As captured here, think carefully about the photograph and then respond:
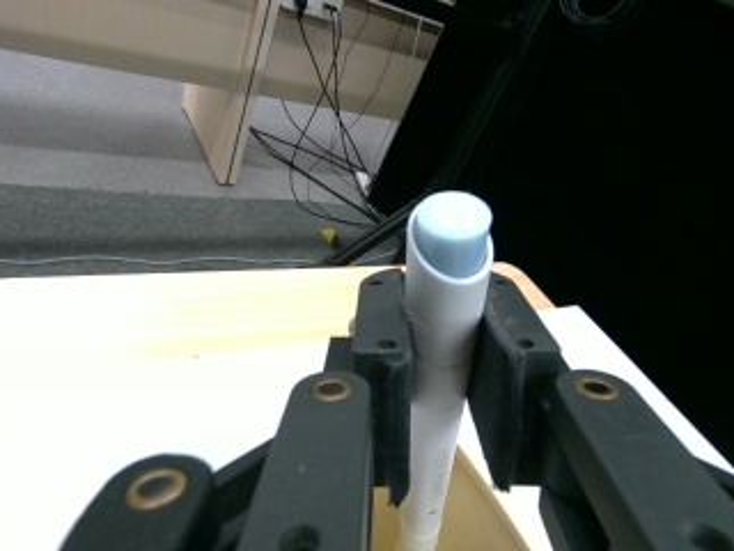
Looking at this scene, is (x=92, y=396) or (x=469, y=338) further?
(x=92, y=396)

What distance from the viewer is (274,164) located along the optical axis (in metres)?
2.020

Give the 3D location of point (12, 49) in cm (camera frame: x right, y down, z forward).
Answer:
(-83.6, -53.5, 121.5)

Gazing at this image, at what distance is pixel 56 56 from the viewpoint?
1261 mm

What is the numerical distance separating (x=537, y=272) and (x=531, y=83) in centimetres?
46.9

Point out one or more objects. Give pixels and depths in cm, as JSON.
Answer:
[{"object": "white marker", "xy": [441, 345], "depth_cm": 9.1}]

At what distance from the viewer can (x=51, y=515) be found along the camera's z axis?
0.222m

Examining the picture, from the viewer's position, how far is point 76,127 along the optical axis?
5.552ft

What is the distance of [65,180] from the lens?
58.21 inches

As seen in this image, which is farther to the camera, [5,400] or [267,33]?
[267,33]

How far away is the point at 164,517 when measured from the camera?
0.051m

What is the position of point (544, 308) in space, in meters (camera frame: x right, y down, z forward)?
(0.193, 0.036, 0.529)

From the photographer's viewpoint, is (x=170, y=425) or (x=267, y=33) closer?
(x=170, y=425)

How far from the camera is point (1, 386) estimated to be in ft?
0.844

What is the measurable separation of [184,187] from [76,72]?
78.1cm

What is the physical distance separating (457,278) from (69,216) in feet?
5.147

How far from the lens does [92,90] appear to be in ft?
6.304

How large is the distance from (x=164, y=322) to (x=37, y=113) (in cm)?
171.6
